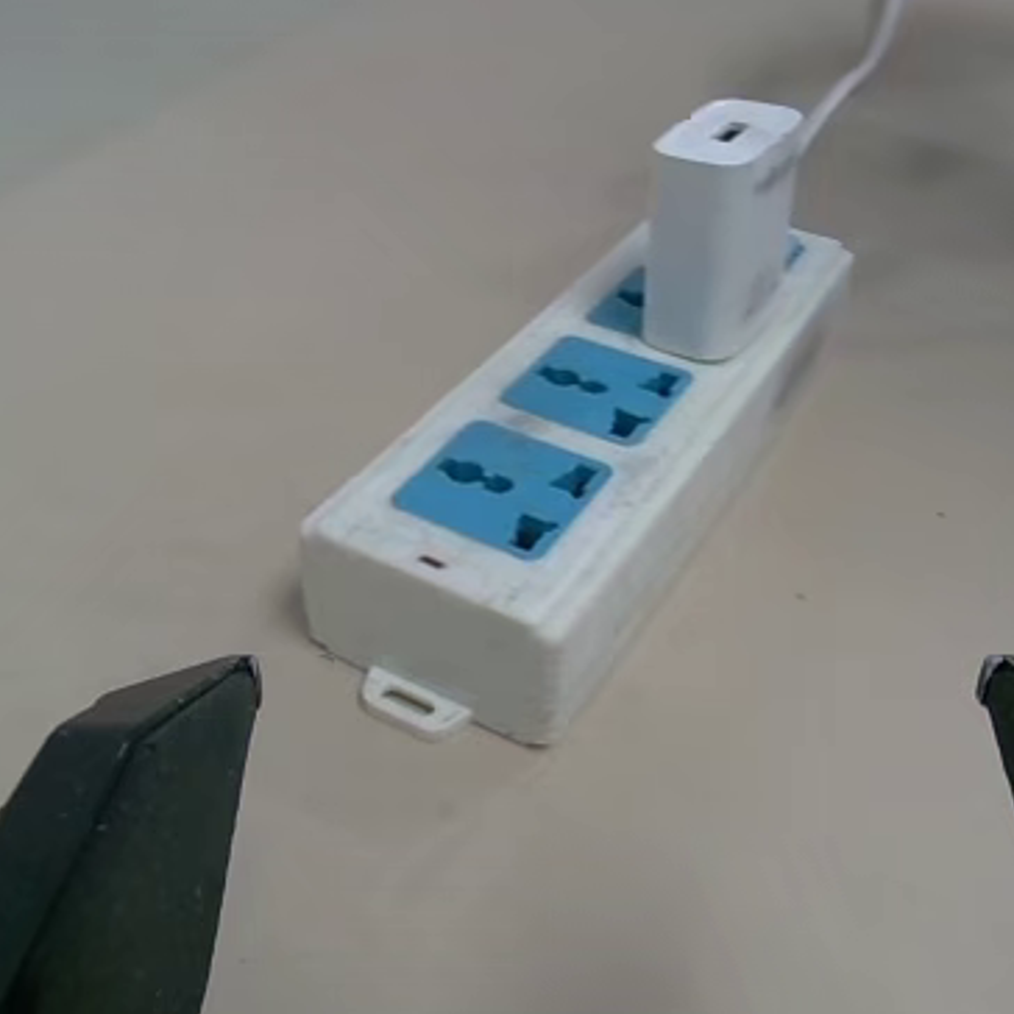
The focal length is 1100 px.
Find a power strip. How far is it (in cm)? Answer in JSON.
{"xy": [491, 561], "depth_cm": 19.7}
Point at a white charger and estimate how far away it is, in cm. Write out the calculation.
Pixel: (725, 162)
Edge pixels: (710, 361), (732, 100)
Span in the image = √((732 - 710)² + (361 - 100)²) = 262 px
True span ≈ 5.6 cm
Depth = focal length · true span / span in the image = 1100 · 5.6 / 262 = 23.5 cm
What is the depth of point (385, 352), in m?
0.296
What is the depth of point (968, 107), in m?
0.440
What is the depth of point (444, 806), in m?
0.192
